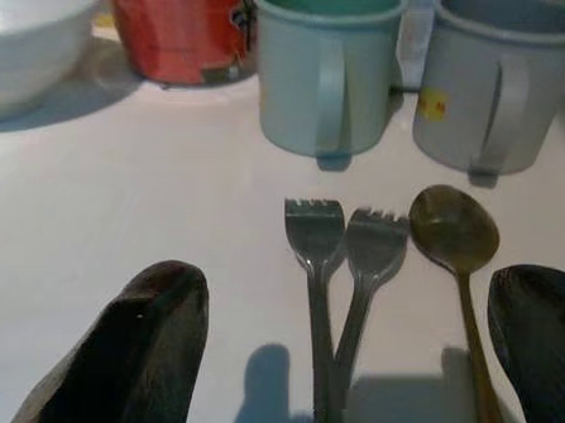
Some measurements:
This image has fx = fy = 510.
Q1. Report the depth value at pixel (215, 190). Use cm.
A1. Depth: 27.0 centimeters.

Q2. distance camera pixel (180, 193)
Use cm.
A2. It's roughly 26.7 centimeters from the lens.

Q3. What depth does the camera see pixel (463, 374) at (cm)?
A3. It's about 17.9 centimeters away.

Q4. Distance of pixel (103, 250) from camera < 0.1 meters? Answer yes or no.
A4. no

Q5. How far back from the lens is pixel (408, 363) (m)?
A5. Approximately 0.183 meters.

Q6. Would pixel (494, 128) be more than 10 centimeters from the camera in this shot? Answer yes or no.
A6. yes

